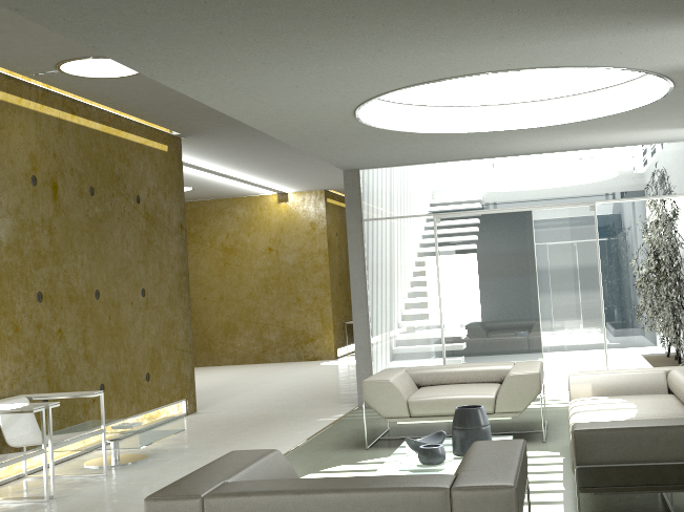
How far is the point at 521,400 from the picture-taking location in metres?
7.46

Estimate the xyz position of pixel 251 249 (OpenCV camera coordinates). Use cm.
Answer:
(-176, -14, 1843)

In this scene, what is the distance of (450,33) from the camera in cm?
504

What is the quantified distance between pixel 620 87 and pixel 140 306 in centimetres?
538

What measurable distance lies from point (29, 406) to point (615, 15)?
15.5ft

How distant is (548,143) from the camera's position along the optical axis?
9.45 metres

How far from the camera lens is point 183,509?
12.2ft

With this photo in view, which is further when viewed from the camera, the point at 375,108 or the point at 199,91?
the point at 375,108

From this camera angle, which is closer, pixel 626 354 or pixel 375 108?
pixel 375 108

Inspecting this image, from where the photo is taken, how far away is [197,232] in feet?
61.3

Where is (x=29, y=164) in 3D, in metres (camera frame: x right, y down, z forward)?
(-2.65, -0.79, 8.14)

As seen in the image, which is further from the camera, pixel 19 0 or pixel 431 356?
pixel 431 356

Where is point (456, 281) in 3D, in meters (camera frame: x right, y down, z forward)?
(1.27, 0.29, 10.31)

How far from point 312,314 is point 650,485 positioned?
13.7m

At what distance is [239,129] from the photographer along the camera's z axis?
11.1 meters

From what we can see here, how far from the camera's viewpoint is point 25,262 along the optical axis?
26.2 feet

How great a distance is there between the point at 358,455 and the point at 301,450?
0.67 m

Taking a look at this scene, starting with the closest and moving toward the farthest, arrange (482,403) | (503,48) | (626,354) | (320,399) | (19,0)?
(19,0) → (503,48) → (482,403) → (320,399) → (626,354)

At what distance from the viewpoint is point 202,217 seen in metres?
18.7

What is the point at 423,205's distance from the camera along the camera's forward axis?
10.5 m

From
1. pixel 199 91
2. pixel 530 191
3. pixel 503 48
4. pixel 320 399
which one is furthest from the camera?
pixel 320 399

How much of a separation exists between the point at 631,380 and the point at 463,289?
3.57 metres

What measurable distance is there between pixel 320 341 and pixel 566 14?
13.7 meters
